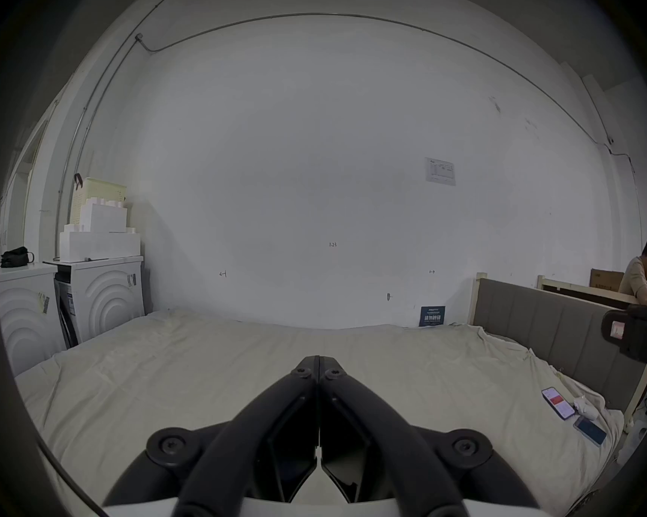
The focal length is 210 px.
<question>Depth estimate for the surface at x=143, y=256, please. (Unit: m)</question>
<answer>It's about 1.169 m away.</answer>
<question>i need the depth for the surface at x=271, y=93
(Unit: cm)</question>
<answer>I'd say 111.2 cm.</answer>
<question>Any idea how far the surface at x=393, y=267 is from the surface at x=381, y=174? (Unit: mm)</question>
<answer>About 545 mm.</answer>
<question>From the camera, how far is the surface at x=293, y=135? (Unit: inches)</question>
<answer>Roughly 44.6 in.</answer>
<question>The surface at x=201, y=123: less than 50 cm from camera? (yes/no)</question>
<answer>no</answer>
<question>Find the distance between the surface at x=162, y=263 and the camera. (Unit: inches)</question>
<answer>The camera is 46.1 in from the surface at x=162, y=263.</answer>
